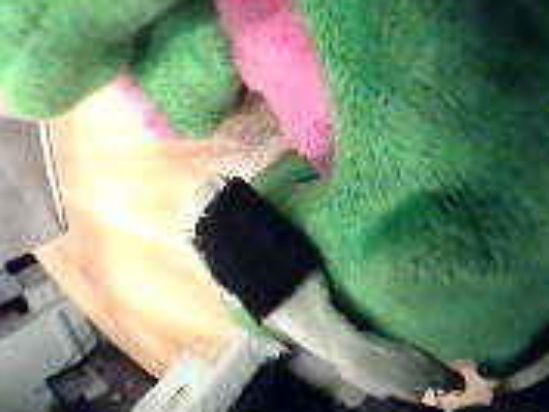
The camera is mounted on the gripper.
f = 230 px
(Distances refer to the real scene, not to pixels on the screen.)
**Question:** How far is it from the point at (x=131, y=178) over to the point at (x=113, y=308)?
**Answer:** 170 mm.

**Question:** distance from camera to the point at (x=268, y=137)?
**Answer:** 75 mm.

**Question:** Compare the point at (x=113, y=308) with the point at (x=103, y=233): which one is closer to the camera?
**Answer:** The point at (x=103, y=233).

**Question:** Are the camera and the point at (x=131, y=178) less than 200 mm apart?
**Answer:** Yes.

**Question:** How far does the point at (x=79, y=267) lie from the point of view of this shot?
**Answer:** 195 mm.

**Question:** What distance separates the point at (x=100, y=264) from the camera?
**Answer:** 163 mm.

**Question:** How far is the point at (x=107, y=283) from where the picture was taken?
**Answer:** 171 mm.

**Question:** how far is it the point at (x=79, y=267) to the point at (x=103, y=233)
**Answer:** 114 mm.

